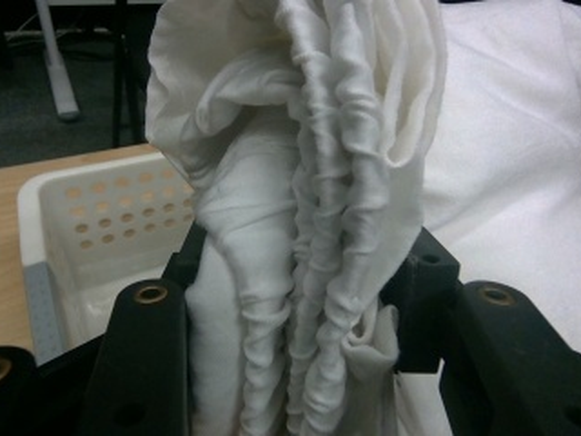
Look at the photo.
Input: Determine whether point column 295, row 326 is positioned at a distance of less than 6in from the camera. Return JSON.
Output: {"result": true}
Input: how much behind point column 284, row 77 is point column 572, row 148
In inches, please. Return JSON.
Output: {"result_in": 3.3}
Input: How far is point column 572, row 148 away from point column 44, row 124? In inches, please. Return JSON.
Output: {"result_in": 60.7}
